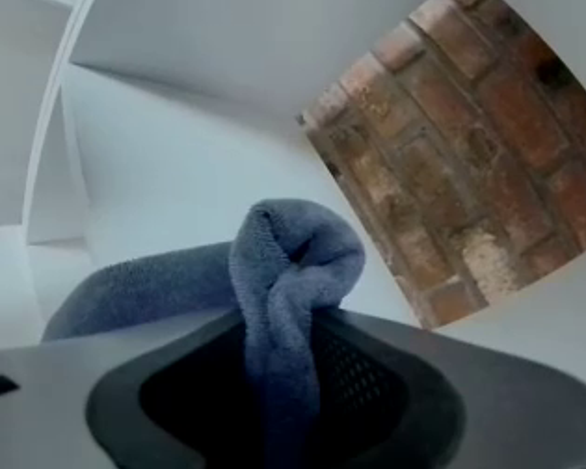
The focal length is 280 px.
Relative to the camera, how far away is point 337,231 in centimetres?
10.6

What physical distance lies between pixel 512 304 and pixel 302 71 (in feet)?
0.859

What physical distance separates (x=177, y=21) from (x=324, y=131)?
0.871 ft

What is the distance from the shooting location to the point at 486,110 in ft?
0.803

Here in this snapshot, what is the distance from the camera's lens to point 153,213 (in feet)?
0.383

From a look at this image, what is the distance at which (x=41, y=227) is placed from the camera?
23.4 centimetres

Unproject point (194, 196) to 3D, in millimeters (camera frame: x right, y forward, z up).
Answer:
(-51, 138, 18)

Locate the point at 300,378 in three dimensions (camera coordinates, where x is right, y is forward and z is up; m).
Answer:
(0.003, 0.098, -0.051)

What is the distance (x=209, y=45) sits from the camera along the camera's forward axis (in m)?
0.141

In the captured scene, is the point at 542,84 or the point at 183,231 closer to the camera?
the point at 183,231

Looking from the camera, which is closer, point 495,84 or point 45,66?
point 495,84

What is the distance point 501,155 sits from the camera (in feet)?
0.817

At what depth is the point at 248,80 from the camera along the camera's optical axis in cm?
19.2

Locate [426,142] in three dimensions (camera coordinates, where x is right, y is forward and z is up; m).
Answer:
(0.153, 0.289, 0.099)

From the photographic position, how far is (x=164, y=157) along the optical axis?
0.133 meters

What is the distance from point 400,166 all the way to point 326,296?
0.849 feet

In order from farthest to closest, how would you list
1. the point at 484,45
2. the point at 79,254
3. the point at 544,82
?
the point at 79,254, the point at 484,45, the point at 544,82

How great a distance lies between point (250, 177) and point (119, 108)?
0.295 feet

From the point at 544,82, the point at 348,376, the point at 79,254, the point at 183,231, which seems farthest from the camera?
the point at 79,254

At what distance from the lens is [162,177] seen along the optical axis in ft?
0.418

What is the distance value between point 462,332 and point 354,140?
0.798ft

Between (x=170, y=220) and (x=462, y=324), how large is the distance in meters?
0.244

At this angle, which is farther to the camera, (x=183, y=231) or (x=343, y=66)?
(x=343, y=66)
